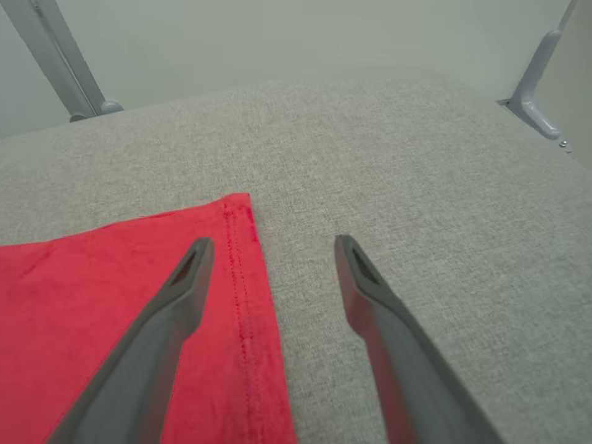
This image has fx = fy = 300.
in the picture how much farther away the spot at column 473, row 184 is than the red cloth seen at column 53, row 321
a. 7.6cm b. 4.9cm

a.

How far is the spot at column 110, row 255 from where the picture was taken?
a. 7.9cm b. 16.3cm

b.

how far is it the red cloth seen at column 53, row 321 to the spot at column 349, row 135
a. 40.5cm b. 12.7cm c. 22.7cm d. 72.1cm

c.

